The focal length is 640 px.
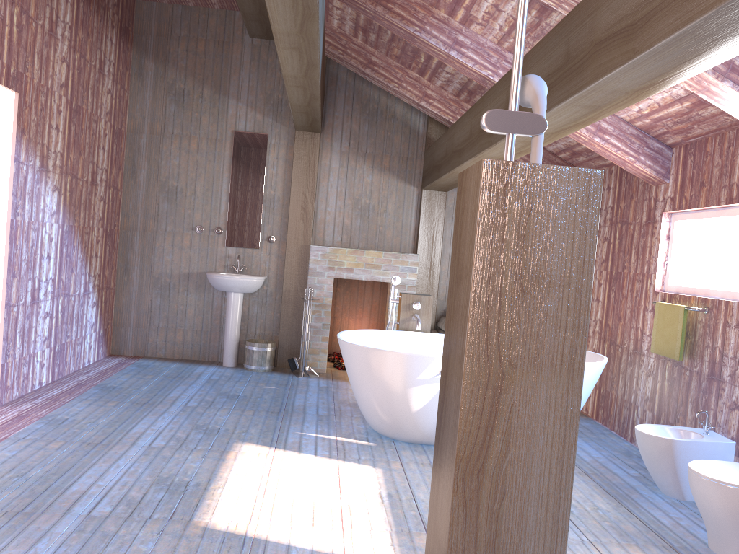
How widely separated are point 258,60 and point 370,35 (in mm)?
1472

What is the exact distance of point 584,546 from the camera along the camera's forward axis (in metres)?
2.95

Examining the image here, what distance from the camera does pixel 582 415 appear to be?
222 inches

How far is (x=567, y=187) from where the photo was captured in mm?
1325

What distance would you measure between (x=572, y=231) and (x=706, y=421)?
306 centimetres

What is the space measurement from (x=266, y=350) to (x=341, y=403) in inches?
52.7

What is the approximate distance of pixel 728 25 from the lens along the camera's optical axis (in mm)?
1777

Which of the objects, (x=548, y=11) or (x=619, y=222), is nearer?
(x=548, y=11)

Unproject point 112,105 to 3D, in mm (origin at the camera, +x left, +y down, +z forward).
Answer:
(2446, -1634, 6101)

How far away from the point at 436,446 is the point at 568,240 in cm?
60

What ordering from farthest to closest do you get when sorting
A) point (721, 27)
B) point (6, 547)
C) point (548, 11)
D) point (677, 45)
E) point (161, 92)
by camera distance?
point (161, 92), point (548, 11), point (6, 547), point (677, 45), point (721, 27)

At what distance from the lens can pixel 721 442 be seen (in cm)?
363

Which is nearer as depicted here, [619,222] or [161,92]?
[619,222]

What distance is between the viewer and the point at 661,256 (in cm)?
471

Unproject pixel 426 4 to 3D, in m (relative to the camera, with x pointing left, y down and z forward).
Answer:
(-0.40, -1.91, 4.49)

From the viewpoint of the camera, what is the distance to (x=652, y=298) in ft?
15.5

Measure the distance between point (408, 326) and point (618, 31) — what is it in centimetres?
337

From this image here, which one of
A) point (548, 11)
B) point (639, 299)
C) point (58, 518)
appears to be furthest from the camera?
point (639, 299)

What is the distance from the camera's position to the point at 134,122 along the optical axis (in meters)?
6.55

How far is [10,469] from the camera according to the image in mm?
3285

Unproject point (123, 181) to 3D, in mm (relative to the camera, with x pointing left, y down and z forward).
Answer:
(2521, -981, 6567)

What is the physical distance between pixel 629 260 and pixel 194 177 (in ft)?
14.0

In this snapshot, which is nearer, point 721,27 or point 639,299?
point 721,27
